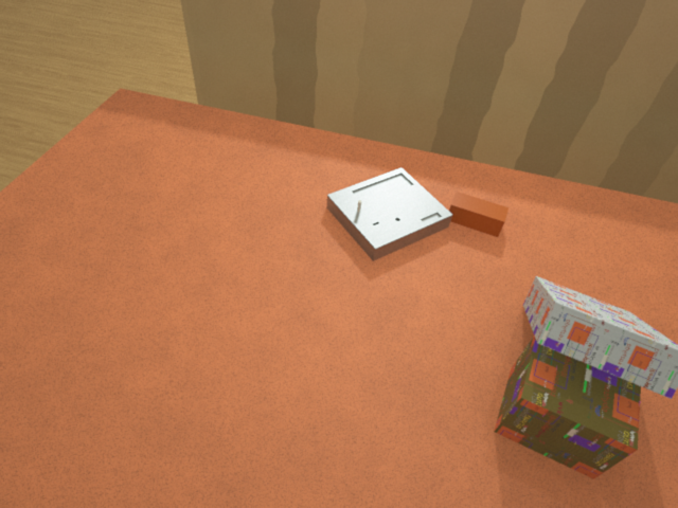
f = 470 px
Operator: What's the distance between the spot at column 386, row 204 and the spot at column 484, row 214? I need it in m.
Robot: 0.165
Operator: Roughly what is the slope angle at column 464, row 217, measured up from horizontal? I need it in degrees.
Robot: 90
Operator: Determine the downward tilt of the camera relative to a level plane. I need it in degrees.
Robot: 48
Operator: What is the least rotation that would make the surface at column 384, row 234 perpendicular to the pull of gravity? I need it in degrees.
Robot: 0
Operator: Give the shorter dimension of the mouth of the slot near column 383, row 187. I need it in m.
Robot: 0.038
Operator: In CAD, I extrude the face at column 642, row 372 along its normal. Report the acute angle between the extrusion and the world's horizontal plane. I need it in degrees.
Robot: 39
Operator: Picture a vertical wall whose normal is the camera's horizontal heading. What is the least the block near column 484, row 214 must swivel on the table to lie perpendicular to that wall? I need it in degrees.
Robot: 71
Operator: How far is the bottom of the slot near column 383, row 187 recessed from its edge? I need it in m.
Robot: 0.004
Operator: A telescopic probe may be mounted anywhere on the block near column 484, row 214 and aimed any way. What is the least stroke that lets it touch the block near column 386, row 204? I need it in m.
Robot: 0.007
